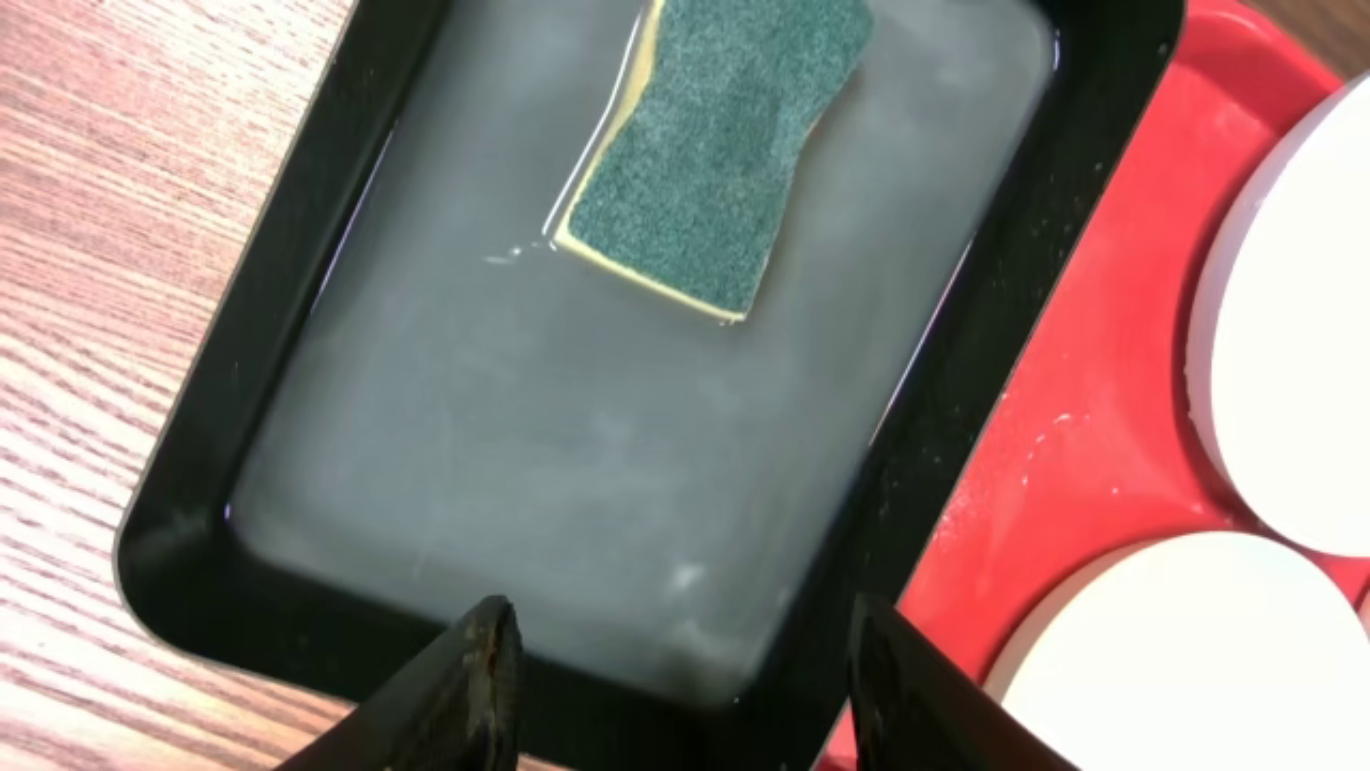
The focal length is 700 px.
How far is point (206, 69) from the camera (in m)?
0.178
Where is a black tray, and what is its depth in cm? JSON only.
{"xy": [245, 613], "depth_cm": 17.7}
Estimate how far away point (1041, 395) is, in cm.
24.1
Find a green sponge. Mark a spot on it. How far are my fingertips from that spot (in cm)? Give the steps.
Where the fingertips would meet: at (679, 632), depth ≈ 9.5 cm
Green sponge: at (743, 63), depth ≈ 17.7 cm
Forward = object depth - fingertip depth = 17.7 - 9.5 = 8.2 cm
Right of the fingertips ≈ 1.6 cm
Down from the fingertips ≈ -11.6 cm
Straight-line distance = √(forward² + right² + down²) = √(8.2² + 1.6² + (-11.6)²) = 14.3 cm
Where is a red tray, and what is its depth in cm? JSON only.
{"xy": [1092, 480], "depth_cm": 25.1}
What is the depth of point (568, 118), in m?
0.196
